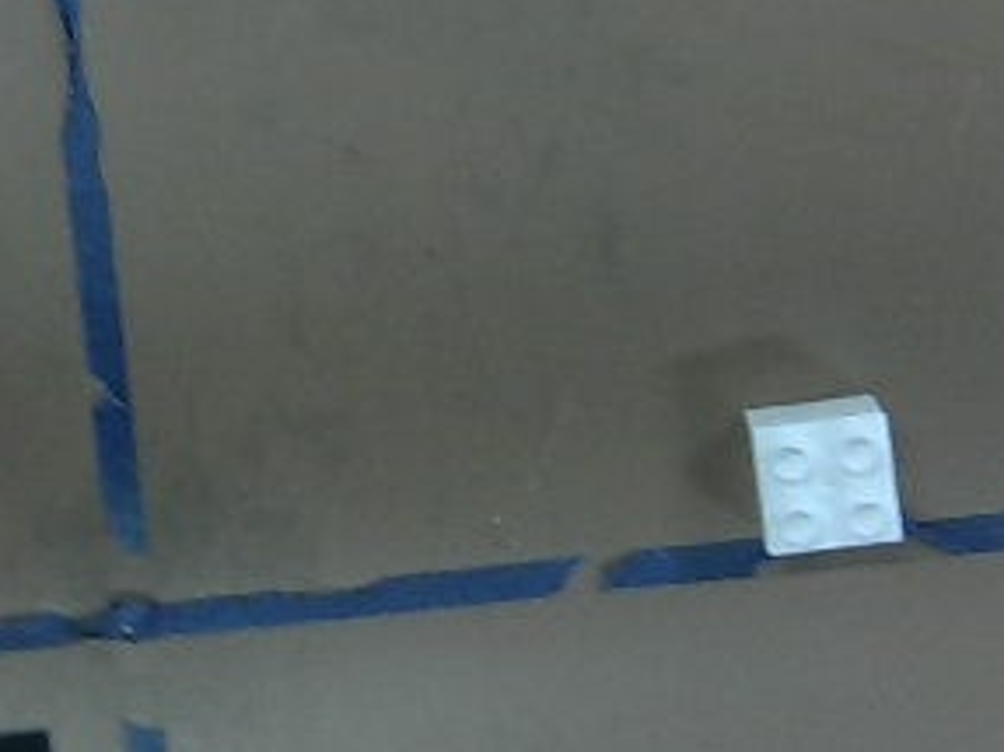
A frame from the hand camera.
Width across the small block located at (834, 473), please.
around 3.3 cm

